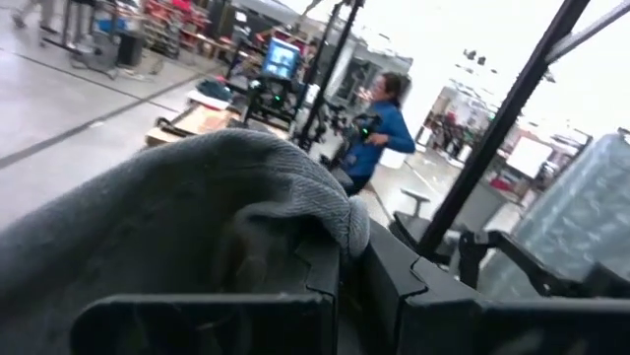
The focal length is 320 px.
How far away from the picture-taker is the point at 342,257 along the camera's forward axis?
82 mm

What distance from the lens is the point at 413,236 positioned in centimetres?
241.2

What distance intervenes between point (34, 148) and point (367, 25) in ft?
14.64

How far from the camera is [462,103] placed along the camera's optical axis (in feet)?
16.66

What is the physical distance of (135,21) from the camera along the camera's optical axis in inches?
195.74

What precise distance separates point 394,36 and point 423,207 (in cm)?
305.9

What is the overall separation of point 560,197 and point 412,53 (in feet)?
11.19

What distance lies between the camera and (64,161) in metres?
2.56

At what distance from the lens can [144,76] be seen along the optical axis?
200.53 inches

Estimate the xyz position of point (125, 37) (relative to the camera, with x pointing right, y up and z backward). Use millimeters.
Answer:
(-2922, 2167, -4813)

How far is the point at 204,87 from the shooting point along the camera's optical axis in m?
2.31

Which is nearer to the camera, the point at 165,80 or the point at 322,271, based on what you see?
the point at 322,271

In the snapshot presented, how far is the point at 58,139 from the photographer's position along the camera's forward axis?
9.159 feet

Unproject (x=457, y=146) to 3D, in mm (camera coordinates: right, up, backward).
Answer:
(2323, 559, -5265)

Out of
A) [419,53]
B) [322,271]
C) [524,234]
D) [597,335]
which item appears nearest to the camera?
[597,335]

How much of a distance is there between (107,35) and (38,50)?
0.87 meters

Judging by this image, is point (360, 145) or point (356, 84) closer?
point (360, 145)
